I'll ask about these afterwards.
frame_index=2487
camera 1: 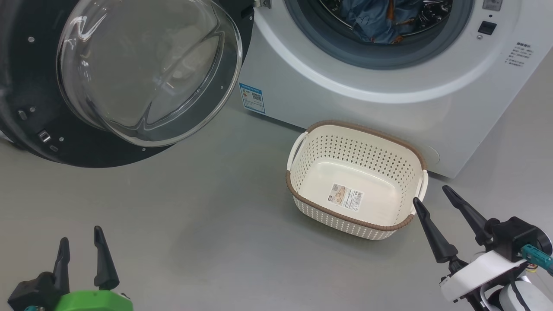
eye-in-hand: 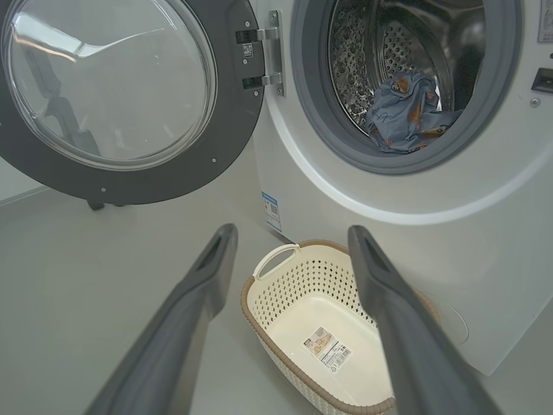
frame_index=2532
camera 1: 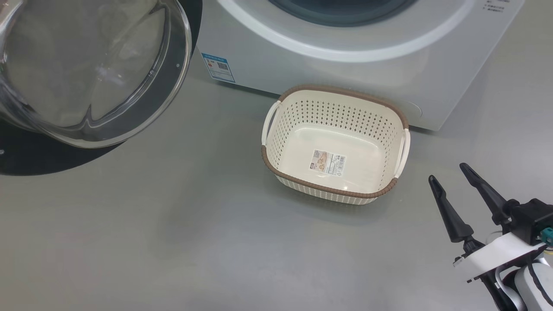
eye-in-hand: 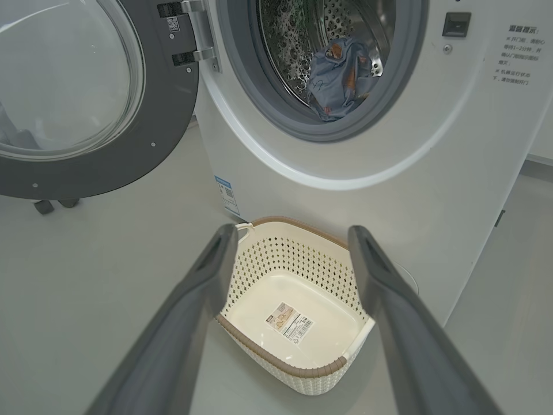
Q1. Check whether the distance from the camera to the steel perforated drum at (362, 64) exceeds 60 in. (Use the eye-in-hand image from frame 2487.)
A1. no

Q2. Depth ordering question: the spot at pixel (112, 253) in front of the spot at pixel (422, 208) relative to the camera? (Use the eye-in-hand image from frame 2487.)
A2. no

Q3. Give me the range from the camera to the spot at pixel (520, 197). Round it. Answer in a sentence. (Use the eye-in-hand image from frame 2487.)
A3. The spot at pixel (520, 197) lies at roughly 12 in from the camera.

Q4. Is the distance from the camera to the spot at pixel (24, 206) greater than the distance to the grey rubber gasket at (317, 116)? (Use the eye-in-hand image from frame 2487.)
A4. yes

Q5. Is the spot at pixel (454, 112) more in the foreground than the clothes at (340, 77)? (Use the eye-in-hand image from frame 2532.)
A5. yes

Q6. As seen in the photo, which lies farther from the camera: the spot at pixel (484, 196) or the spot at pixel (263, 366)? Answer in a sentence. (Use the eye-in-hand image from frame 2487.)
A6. Comparing how far the spot at pixel (484, 196) and the spot at pixel (263, 366) are from the camera, the farther is the spot at pixel (263, 366).

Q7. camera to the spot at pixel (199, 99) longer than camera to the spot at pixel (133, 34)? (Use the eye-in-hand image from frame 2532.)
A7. yes

